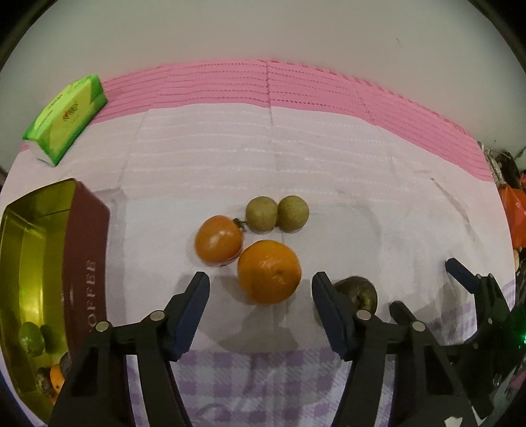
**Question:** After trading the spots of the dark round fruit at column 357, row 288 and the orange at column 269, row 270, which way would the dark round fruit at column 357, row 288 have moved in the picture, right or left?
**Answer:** left

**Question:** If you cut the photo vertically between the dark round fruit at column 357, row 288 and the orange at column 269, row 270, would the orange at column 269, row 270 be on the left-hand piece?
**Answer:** yes

